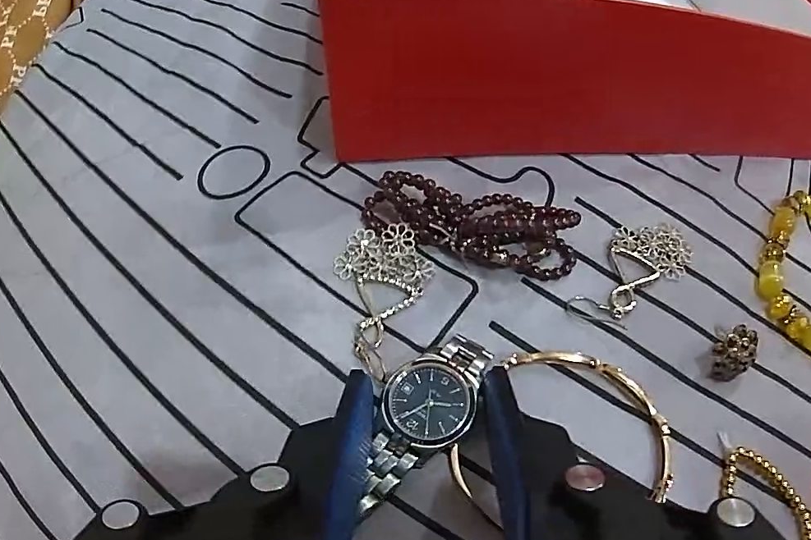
In the image, does the dark blue dial appear up or down from the red box at (x=499, y=9)? Return JSON.
=> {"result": "down"}
Quick check: is the dark blue dial less than 1cm wide? Return JSON.
=> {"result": false}
